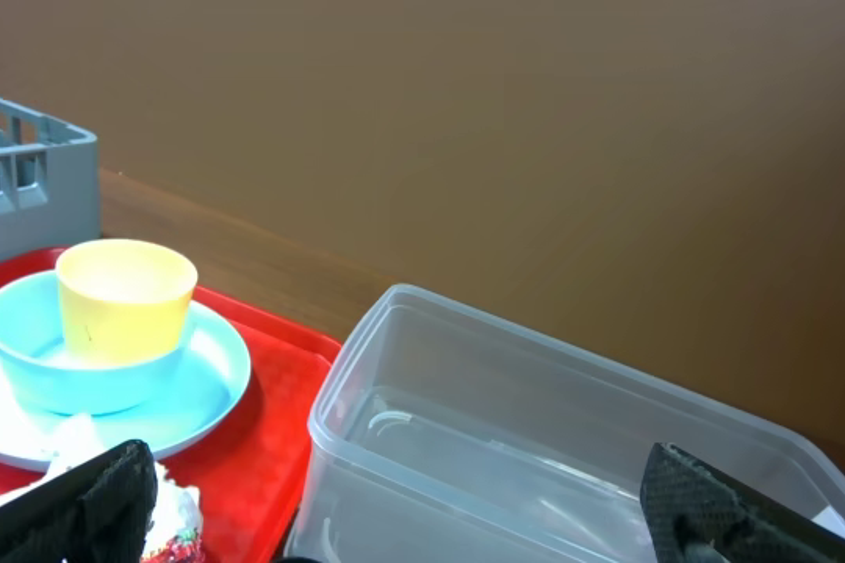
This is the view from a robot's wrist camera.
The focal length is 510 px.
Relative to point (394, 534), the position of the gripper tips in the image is higher.
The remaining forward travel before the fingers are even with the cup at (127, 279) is 20.6cm.
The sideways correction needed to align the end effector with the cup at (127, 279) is 16.6cm to the left.
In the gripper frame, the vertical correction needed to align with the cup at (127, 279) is 5.6cm down.
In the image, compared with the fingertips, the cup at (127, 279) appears higher.
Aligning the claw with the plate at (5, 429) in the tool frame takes 22.0cm to the left and 12.1cm down.
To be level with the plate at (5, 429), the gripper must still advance 14.6cm.
